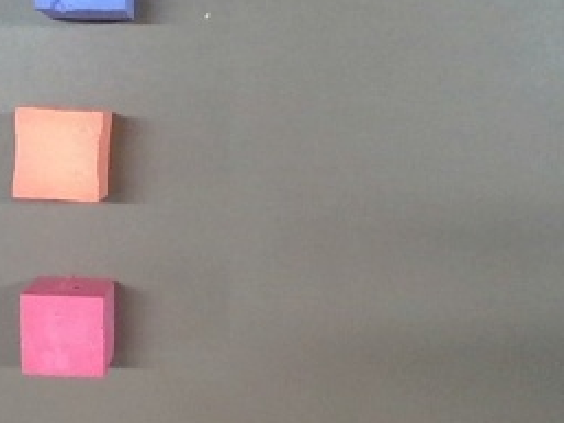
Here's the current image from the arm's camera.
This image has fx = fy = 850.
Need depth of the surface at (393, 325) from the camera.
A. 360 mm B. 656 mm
B
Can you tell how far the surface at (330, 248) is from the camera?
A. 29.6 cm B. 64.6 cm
B
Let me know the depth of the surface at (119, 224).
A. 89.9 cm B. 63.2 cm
B
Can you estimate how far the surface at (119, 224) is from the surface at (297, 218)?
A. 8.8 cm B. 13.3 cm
B
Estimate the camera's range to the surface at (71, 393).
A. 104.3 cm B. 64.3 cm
B
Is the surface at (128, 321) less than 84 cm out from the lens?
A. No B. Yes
B
